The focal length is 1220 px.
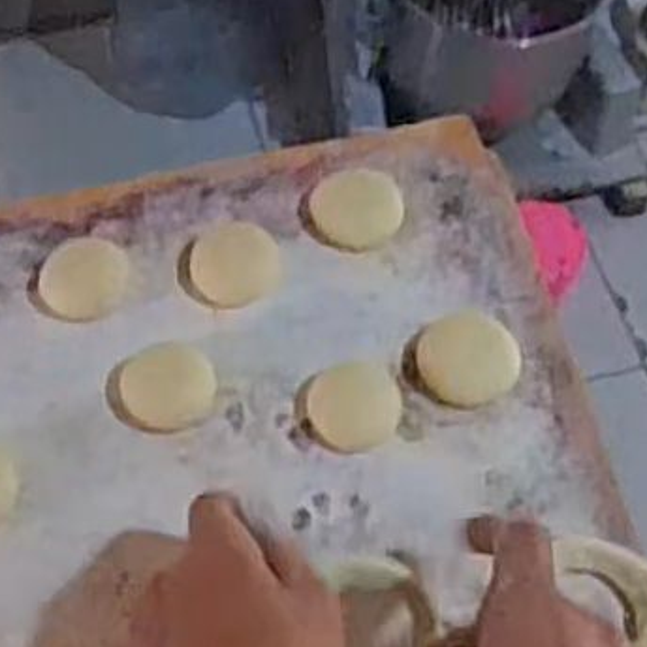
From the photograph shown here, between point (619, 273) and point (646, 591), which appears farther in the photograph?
point (619, 273)

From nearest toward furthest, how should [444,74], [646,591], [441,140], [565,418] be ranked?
[646,591], [565,418], [441,140], [444,74]

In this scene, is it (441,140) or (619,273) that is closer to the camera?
(441,140)

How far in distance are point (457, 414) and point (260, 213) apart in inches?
5.54

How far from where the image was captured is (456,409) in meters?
0.552

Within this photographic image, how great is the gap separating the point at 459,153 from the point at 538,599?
0.279 meters

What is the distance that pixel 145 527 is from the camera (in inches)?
20.27

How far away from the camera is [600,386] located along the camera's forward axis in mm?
1651

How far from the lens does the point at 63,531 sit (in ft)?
1.687

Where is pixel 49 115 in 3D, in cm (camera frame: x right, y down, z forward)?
(-43.8, -33.3, 191.4)

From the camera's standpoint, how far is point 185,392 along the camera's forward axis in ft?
1.797

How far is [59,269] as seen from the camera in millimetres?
573

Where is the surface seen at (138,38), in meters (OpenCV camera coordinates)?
(-0.286, -0.441, 1.858)

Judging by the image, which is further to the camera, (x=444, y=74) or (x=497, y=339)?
(x=444, y=74)

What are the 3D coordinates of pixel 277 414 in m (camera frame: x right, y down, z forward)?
(-0.021, 0.041, 0.546)

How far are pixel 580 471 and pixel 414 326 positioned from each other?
9.7 centimetres

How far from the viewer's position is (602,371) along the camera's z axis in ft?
5.387

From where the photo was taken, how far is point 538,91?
1707 millimetres

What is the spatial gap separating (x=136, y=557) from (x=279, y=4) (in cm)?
146.3

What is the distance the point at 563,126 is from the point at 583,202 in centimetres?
11.2

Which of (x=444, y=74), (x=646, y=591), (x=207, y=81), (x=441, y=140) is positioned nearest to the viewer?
(x=646, y=591)

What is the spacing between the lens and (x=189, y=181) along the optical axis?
0.621 metres

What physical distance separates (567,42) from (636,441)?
1.769 feet
